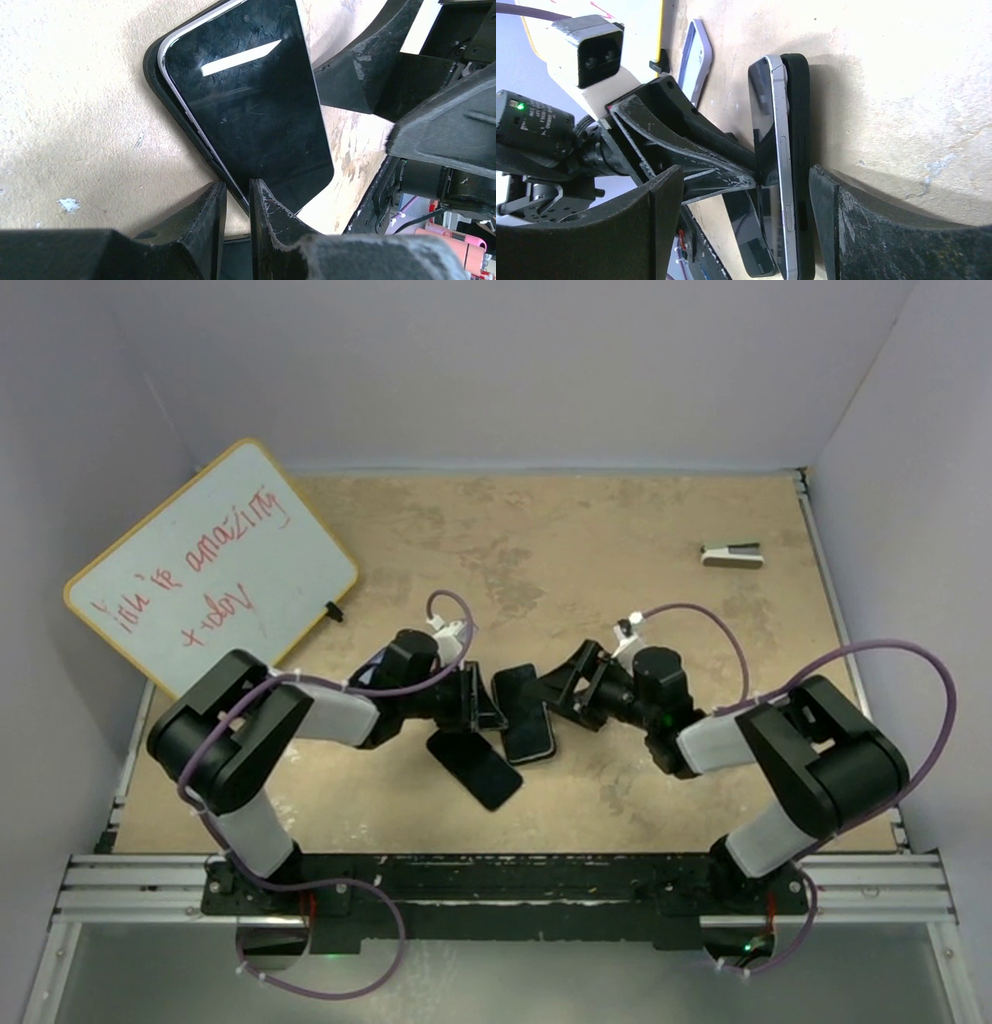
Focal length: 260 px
1. In terms of depth, which comes first from the camera: the matte black shell @ (801, 117) or pixel (884, 211)?
pixel (884, 211)
2. How far does pixel (884, 211) sit from the matte black shell @ (801, 117), in metres?
0.077
3. Which is further off, pixel (874, 107) or pixel (751, 224)?
pixel (751, 224)
4. Need to know the nearer one: pixel (605, 86) or pixel (941, 190).
pixel (941, 190)
5. Pixel (605, 86) and pixel (941, 190): distance, in metres?
0.225
6. Compute the depth of pixel (927, 179) in camera coordinates. In metres, please.
0.109
